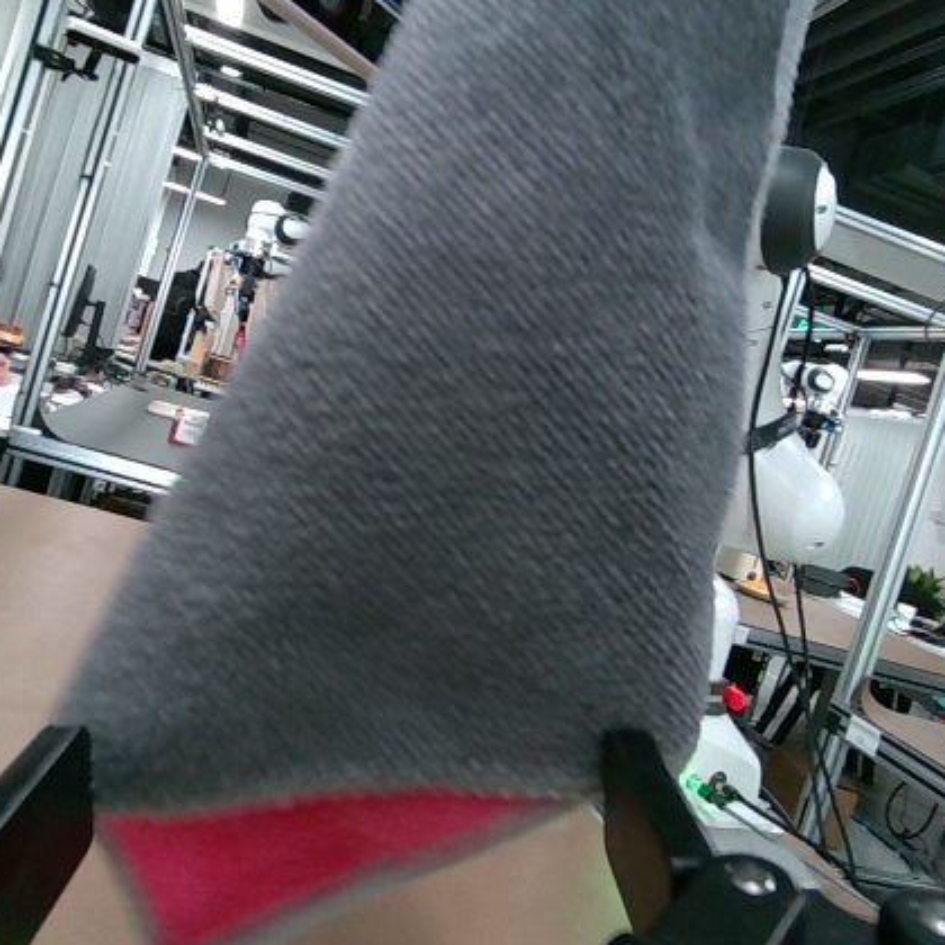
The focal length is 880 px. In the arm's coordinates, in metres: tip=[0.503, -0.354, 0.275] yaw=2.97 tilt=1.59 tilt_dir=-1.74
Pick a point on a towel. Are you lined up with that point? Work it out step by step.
Towel: at (424, 574)
Where the gripper would land if lowered vertically: below the picture
Gap right in the picture ≈ 0.002 m
Gap up in the picture ≈ -0.022 m (measured parallel to the ground, though from here the point appears above the landing spot)
Picture right, in the arm's axes = (cos(yaw), sin(yaw)) = (cos(2.97), sin(2.97)) = (-0.985, 0.171)
Picture up, in the arm's axes = (-sin(yaw), cos(yaw)) = (-0.171, -0.985)
Move = gap right × picture right + gap up × picture up = 0.002 × (-0.985, 0.171) + (-0.022) × (-0.171, -0.985) = (0.002, 0.022) m
Target = tip + move = (0.503, -0.354) + (0.002, 0.022) = (0.505, -0.332) m
Distance to move = √(0.002² + 0.022²) = 0.022 m
Lined up (within 0.02 m)? 0.022 ≥ 0.02, so no
